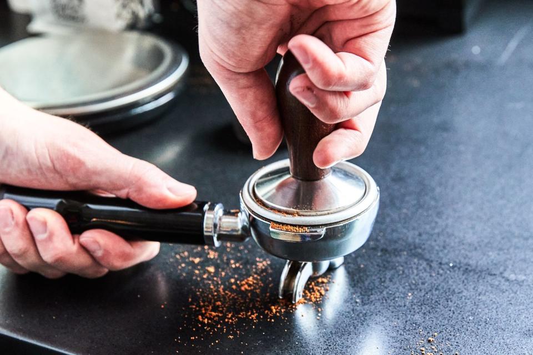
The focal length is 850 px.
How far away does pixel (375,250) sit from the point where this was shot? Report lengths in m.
Around 0.512 metres

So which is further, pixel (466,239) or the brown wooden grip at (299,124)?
Pixel (466,239)

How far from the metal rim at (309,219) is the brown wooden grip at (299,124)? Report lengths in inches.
Around 1.9 inches

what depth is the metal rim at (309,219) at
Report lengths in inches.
Around 16.9 inches

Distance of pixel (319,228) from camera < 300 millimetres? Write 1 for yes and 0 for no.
0

